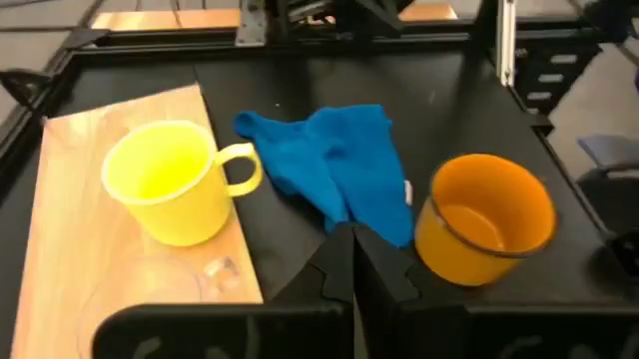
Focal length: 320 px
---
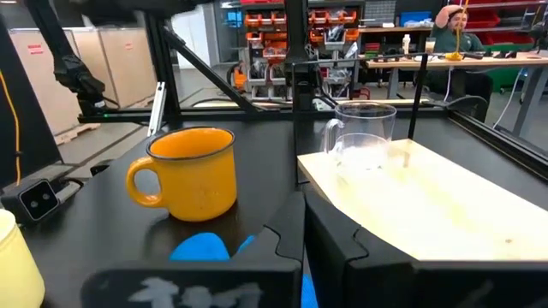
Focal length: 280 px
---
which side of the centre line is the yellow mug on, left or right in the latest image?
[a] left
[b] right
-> [a] left
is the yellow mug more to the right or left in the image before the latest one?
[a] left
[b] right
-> [a] left
